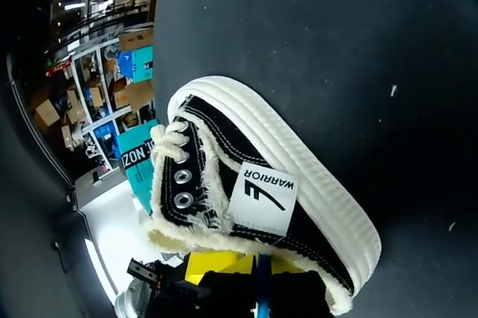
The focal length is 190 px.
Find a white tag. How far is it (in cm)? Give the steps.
Position in the image: (265, 191)
Endpoints: (232, 191), (294, 207)
Span in pixels = √((294 − 232)² + (207 − 191)²) = 64 px
Real span ≈ 3.6 cm
Distance from the camera = focal length × real span / span in pixels = 190 × 3.6 / 64 = 10.7 cm
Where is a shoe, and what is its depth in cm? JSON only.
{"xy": [224, 127], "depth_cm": 12.8}
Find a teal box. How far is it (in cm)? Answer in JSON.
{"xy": [142, 57], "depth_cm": 87.0}
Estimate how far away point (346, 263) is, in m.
0.085
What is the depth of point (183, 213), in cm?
9.7
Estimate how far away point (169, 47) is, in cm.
23.1
